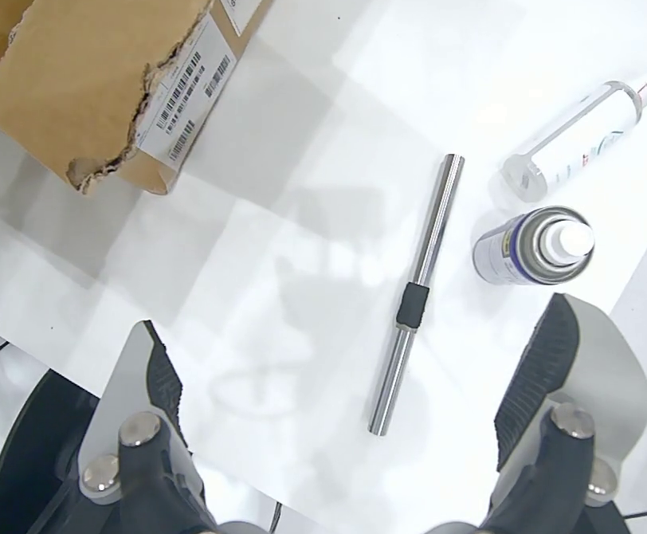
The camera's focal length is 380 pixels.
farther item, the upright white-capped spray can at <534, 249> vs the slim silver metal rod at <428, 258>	The slim silver metal rod.
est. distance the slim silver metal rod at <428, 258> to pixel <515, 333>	9.4 cm.
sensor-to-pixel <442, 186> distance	29.7 cm.
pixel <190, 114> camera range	30.3 cm.
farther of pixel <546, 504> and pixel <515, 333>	Pixel <515, 333>.
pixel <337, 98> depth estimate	31.7 cm.
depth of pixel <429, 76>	30.6 cm.
